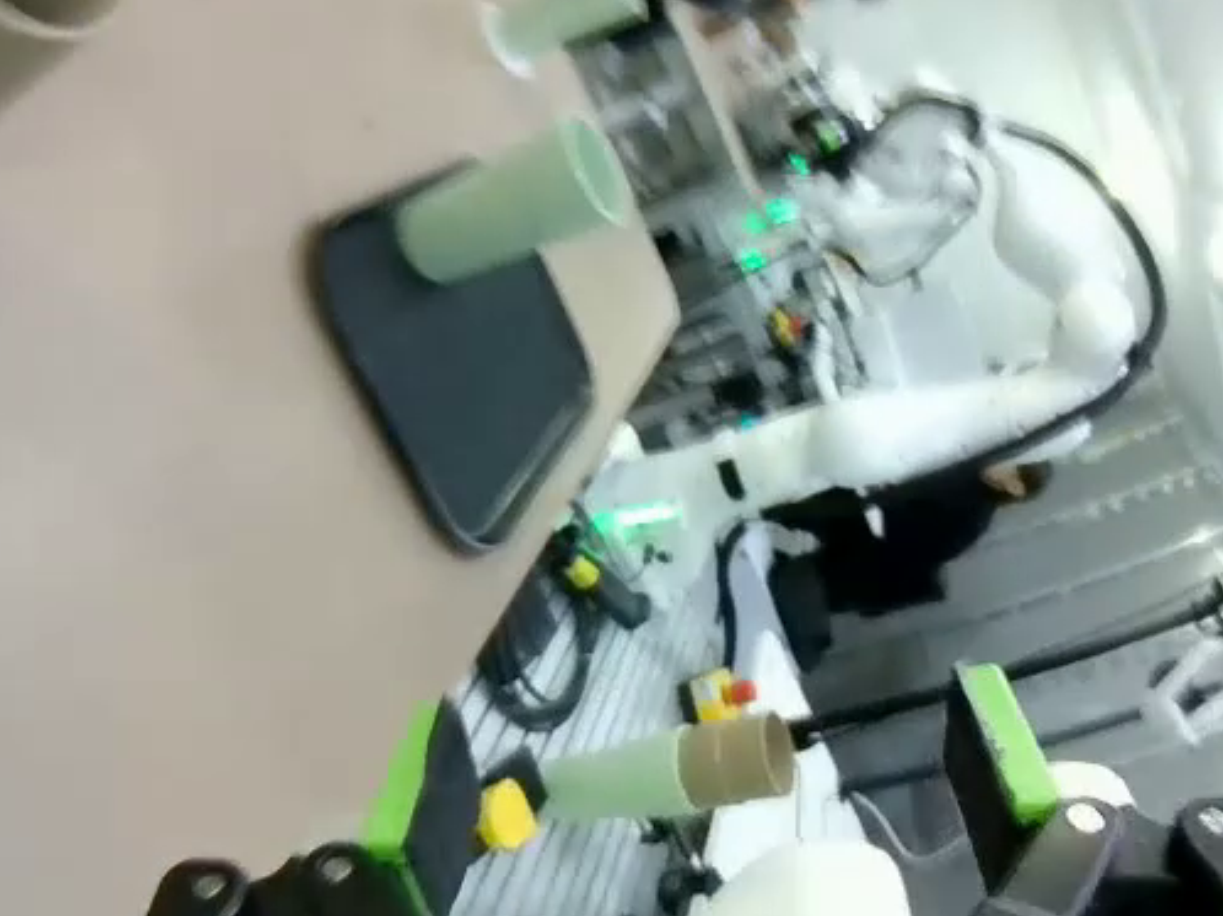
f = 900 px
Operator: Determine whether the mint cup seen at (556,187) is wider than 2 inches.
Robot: yes
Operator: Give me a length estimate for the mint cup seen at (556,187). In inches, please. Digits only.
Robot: 7.0
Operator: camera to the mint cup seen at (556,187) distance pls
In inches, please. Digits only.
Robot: 23.8
